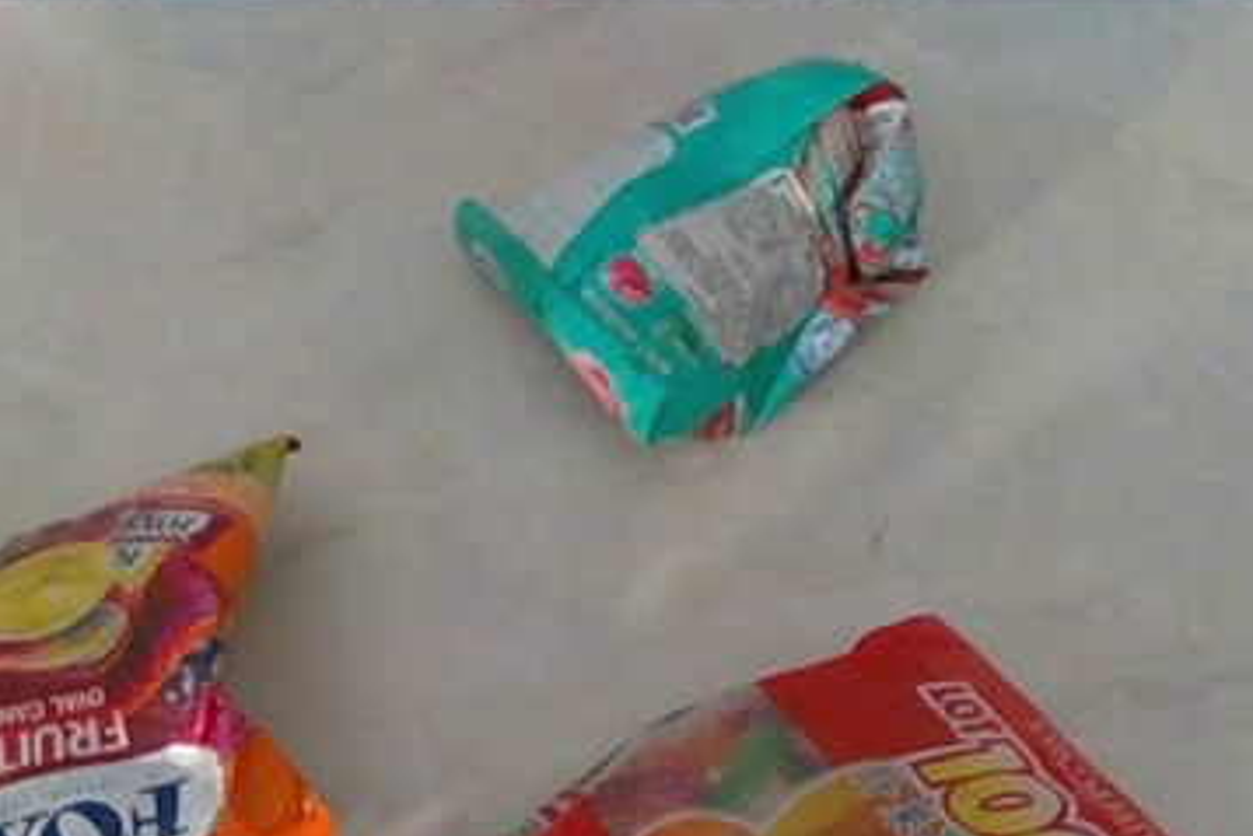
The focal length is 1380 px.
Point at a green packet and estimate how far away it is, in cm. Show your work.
Pixel: (719, 253)
Endpoints: (549, 339), (921, 177)
Apparent span = √((921 - 549)² + (339 - 177)²) = 406 px
True span ≈ 11.5 cm
Distance from the camera = focal length · true span / apparent span = 1380 · 11.5 / 406 = 39.1 cm
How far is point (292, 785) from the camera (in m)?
0.349
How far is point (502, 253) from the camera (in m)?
0.436
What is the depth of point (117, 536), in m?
0.380
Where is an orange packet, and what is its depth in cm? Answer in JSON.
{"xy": [89, 795], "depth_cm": 35.2}
